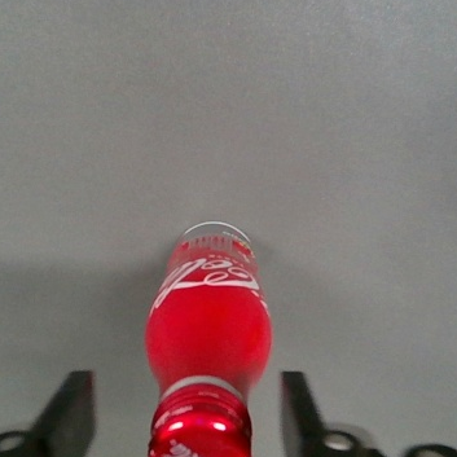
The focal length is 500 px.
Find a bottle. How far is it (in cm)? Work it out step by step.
Position in the image: (207, 330)
Endpoints: (147, 353), (262, 372)
Apparent span = sqrt((262 - 147)^2 + (372 - 353)^2) = 117 px
Real span ≈ 4.2 cm
Depth = focal length * real span / apparent span = 500 * 4.2 / 117 = 17.9 cm
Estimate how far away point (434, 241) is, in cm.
30.5
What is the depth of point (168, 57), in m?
0.284
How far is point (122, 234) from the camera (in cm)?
30.4
